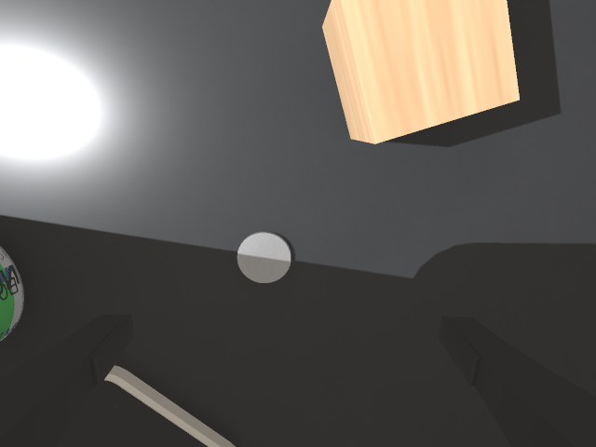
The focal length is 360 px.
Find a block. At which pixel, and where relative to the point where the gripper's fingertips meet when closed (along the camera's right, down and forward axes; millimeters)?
(418, 62), offset (32, -67, -14)

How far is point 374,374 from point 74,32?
165 mm

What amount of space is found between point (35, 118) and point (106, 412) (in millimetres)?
112

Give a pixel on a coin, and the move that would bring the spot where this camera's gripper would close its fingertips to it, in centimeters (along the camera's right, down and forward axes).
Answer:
[264, 257], offset (-1.0, -1.6, 3.4)

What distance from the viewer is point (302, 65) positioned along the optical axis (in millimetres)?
121

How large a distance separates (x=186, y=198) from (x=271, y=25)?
0.065 m

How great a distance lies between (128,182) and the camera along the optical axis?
12.9 cm

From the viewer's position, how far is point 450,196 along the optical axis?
0.438 ft

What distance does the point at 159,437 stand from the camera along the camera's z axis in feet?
0.485

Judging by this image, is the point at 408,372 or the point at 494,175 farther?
the point at 408,372

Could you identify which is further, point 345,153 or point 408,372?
point 408,372

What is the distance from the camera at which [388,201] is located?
0.133 m

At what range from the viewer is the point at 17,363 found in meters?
0.147

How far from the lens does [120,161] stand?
0.417 ft

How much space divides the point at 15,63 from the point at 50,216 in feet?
0.167

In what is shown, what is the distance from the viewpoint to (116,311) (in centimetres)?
14.2

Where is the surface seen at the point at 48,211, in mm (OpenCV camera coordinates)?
(-89, -4, 131)

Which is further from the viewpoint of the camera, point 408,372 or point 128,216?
point 408,372

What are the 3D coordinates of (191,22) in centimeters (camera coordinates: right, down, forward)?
(-3.4, -6.4, 11.6)
